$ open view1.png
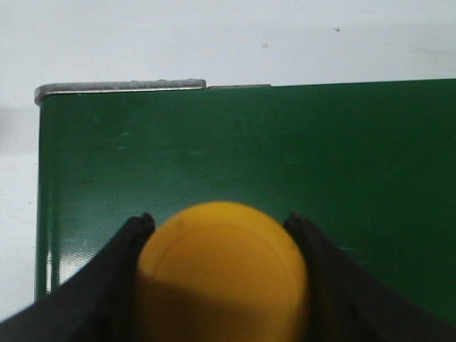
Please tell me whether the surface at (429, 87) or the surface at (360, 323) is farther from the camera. surface at (429, 87)
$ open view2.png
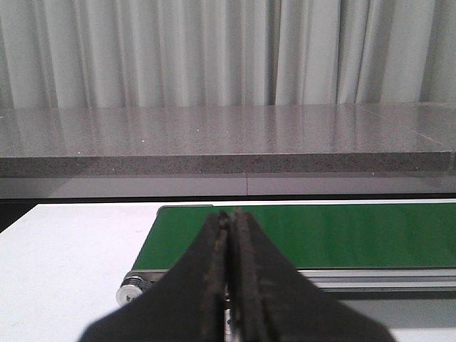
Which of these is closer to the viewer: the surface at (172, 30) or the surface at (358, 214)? surface at (358, 214)
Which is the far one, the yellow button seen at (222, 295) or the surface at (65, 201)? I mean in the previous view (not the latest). surface at (65, 201)
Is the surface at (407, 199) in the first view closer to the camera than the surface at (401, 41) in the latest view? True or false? True.
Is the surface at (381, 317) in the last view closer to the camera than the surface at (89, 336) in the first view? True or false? False.
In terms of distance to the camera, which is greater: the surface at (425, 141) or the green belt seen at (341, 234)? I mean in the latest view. surface at (425, 141)
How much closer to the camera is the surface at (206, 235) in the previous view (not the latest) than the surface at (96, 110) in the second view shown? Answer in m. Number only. 1.121
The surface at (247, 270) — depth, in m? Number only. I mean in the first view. 0.100
